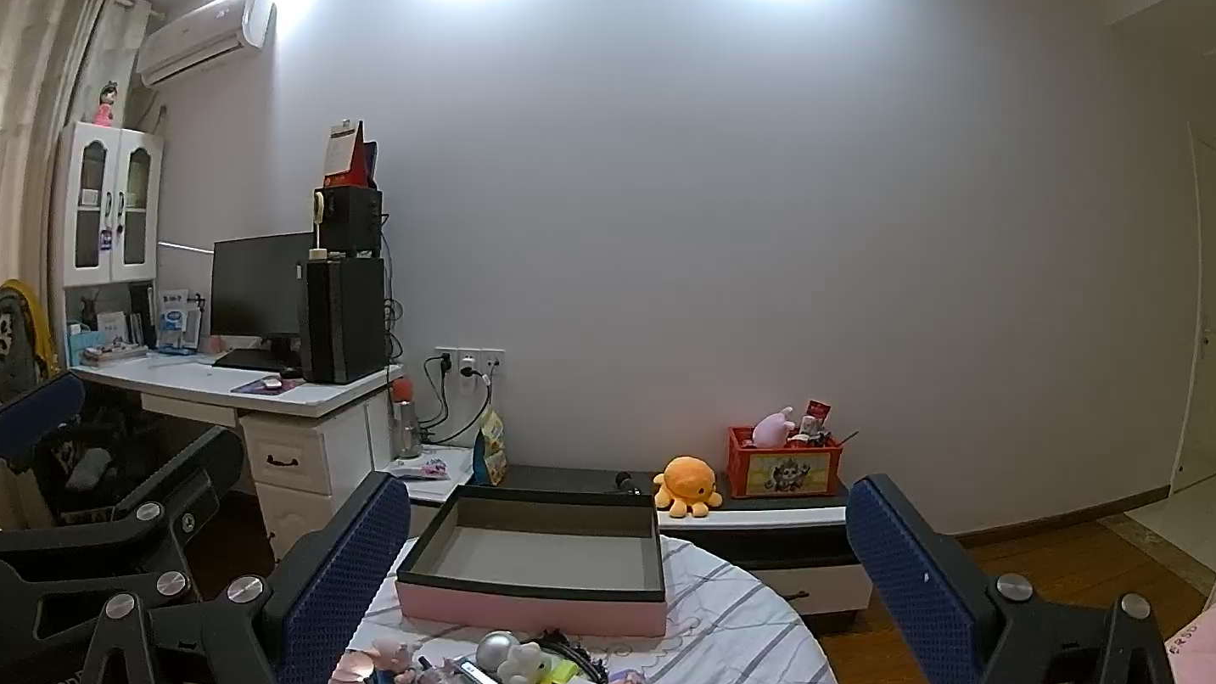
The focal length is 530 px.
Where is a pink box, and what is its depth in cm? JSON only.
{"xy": [529, 562], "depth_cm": 60.6}
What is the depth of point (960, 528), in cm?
170.2
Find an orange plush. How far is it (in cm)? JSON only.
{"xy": [688, 481], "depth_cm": 140.1}
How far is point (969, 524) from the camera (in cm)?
169.8
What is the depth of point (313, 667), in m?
0.065
